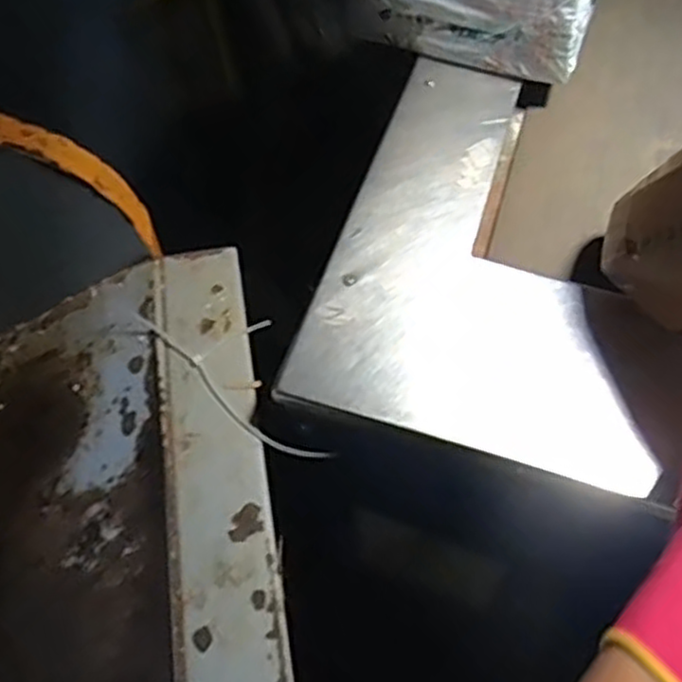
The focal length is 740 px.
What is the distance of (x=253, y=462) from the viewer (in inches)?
22.03

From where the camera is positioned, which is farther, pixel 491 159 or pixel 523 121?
pixel 523 121

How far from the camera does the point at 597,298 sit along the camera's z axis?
563mm

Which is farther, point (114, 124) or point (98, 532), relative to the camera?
point (114, 124)

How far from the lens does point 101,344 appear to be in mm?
638

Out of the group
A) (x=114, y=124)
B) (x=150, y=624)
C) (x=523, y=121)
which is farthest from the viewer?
(x=114, y=124)

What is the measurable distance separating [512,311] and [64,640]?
1.262 ft

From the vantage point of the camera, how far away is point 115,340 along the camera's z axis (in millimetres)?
631

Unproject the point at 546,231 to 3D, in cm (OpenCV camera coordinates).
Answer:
(18.8, -10.1, 65.4)

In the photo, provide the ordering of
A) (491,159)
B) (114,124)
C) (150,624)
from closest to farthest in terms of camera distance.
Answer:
(150,624) < (491,159) < (114,124)

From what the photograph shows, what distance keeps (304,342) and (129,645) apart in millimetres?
219

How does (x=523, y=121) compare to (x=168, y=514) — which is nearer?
(x=168, y=514)

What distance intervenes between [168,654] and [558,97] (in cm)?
58.1

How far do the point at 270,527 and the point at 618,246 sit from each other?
31.3cm

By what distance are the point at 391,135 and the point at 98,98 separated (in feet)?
3.65

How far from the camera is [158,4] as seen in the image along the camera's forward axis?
4.943 ft

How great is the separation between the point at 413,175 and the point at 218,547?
33.1cm

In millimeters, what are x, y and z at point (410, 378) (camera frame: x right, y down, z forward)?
(52, 25, 543)

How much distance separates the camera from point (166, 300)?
2.059 feet

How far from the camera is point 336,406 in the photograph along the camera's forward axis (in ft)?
1.76

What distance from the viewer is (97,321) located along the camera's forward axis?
2.129ft

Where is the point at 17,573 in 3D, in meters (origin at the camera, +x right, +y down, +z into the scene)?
(-0.232, 0.164, 0.595)

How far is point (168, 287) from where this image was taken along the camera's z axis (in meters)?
0.64
